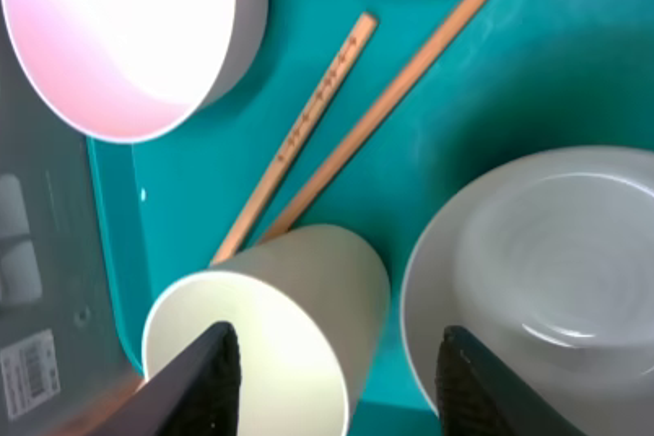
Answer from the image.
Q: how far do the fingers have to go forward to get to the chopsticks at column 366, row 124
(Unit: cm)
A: 13.5 cm
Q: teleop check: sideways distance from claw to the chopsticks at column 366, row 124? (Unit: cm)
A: 1.2 cm right
